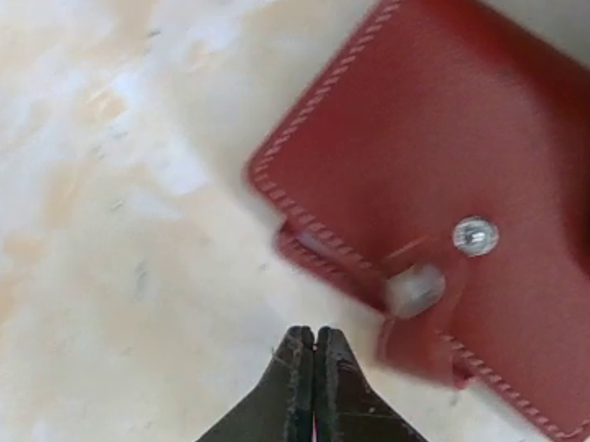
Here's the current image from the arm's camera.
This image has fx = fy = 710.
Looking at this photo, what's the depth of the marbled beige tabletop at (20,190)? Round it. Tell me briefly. Approximately 20cm.
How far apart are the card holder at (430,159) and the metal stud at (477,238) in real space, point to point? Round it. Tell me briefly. Best guess: 2cm.
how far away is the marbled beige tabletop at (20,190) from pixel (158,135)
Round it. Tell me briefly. Close to 4cm.
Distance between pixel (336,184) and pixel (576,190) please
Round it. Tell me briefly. Around 6cm.
